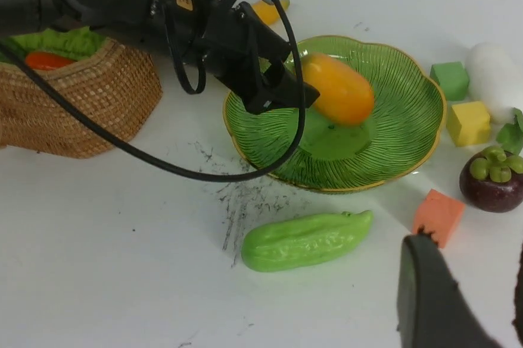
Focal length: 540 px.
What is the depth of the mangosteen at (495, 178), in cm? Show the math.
Actual span ≈ 6.1 cm
Endpoints: (482, 209), (508, 152)
Apparent span = √((508 − 482)² + (209 − 152)²) = 63 px
Depth = focal length × actual span ÷ apparent span = 540 × 6.1 ÷ 63 = 52.3 cm
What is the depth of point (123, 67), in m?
0.592
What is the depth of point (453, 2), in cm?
79.2
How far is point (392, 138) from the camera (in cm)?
62.4
